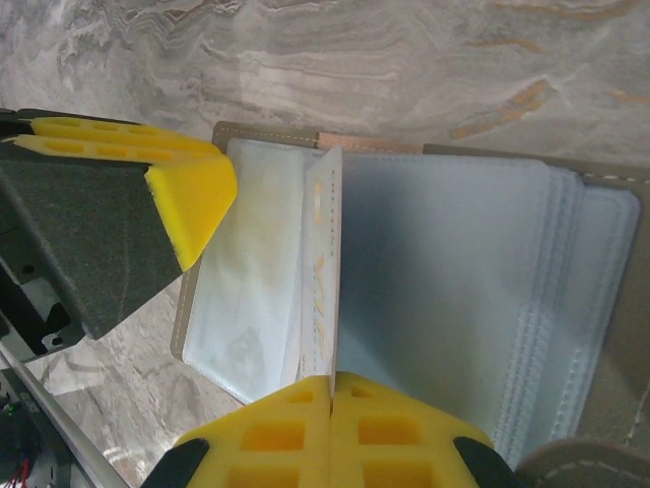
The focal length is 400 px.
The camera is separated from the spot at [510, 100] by 92 millimetres.
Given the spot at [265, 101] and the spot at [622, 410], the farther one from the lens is the spot at [265, 101].
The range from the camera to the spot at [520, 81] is 90 millimetres.
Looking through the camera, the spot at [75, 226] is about 105 millimetres away.
